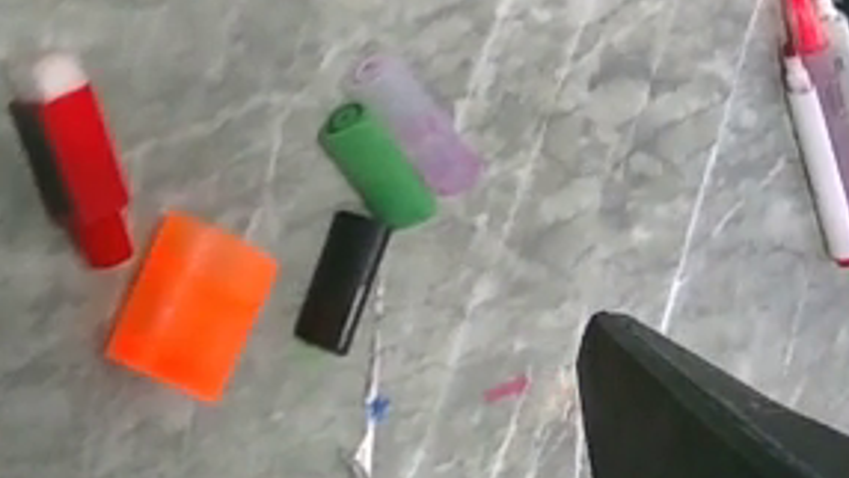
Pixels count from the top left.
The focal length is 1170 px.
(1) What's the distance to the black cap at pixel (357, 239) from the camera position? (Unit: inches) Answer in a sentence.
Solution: From where the picture was taken, the black cap at pixel (357, 239) is about 10.0in away.
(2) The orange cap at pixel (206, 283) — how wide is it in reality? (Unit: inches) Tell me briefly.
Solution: In reality, the orange cap at pixel (206, 283) is 1.0in wide.
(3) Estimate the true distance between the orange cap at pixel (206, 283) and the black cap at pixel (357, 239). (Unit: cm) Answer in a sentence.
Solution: The estimated distance from the black cap at pixel (357, 239) to the orange cap at pixel (206, 283) is 4.5cm.
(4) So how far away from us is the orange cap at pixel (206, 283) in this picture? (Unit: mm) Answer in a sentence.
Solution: The camera sees the orange cap at pixel (206, 283) at a depth of 221mm.
